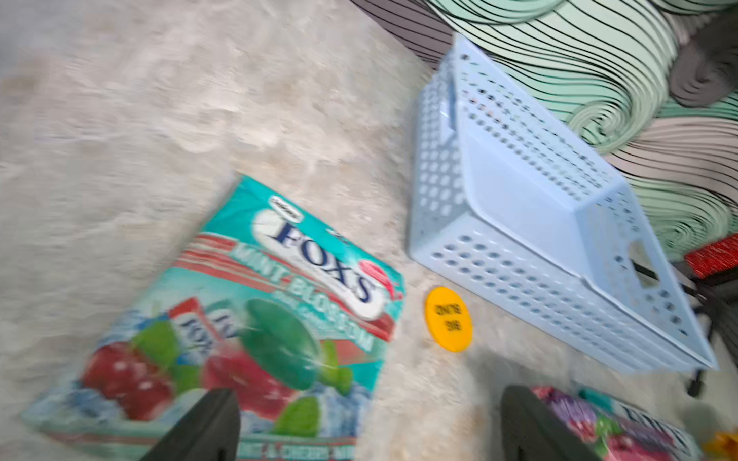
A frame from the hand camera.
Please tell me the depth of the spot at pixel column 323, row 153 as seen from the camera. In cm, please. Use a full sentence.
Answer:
In this image, the depth of the spot at pixel column 323, row 153 is roughly 28.6 centimetres.
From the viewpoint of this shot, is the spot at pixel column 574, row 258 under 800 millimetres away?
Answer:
yes
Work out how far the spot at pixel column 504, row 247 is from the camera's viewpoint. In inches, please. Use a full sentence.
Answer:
The distance from the camera to the spot at pixel column 504, row 247 is 9.7 inches.
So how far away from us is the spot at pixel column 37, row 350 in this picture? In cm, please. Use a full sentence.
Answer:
The spot at pixel column 37, row 350 lies at roughly 14.3 centimetres from the camera.
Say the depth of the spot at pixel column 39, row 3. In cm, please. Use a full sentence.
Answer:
The camera sees the spot at pixel column 39, row 3 at a depth of 20.6 centimetres.
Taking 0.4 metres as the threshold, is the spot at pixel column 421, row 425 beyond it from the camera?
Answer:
no
